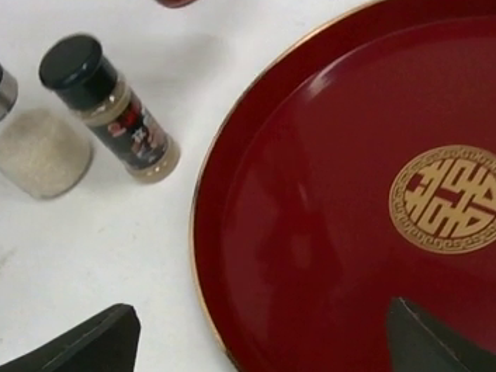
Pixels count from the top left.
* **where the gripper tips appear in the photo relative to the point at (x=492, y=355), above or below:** above
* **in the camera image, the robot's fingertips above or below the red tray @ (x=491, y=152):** below
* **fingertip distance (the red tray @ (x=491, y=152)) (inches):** 8.7
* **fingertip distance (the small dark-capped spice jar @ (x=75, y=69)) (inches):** 8.9
